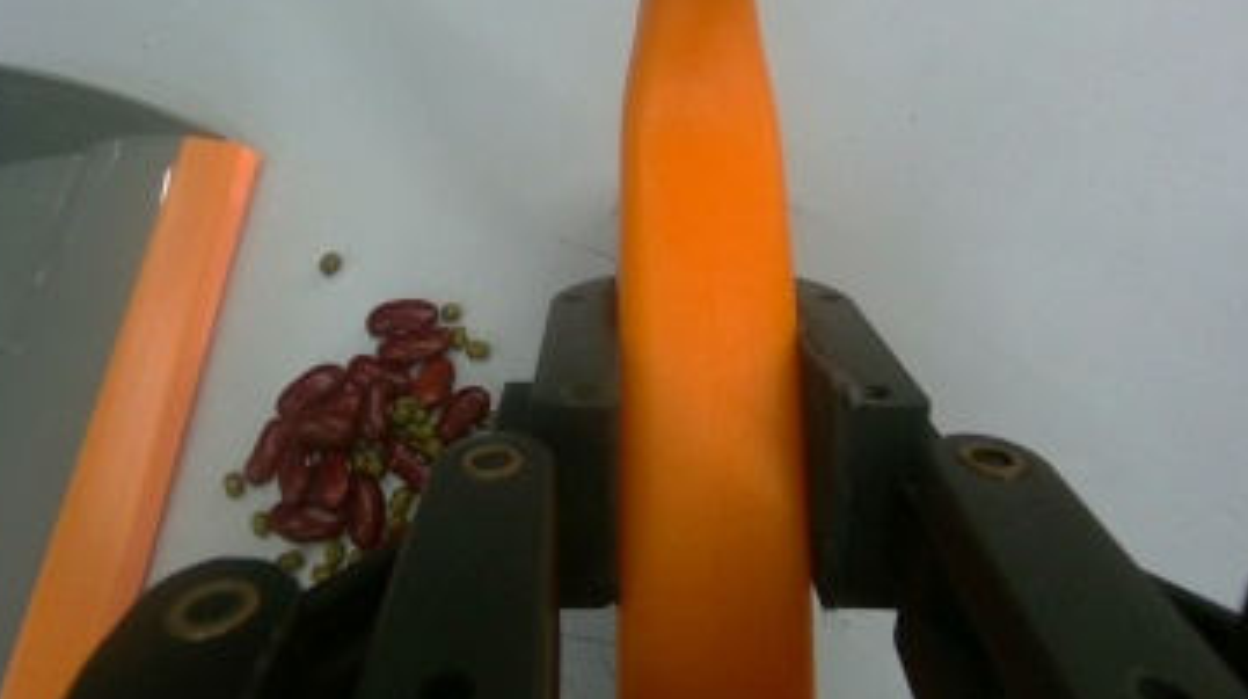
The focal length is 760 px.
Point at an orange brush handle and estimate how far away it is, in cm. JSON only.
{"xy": [714, 519], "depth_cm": 8.2}
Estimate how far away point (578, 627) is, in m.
0.145
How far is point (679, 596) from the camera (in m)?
0.080
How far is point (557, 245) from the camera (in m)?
0.182
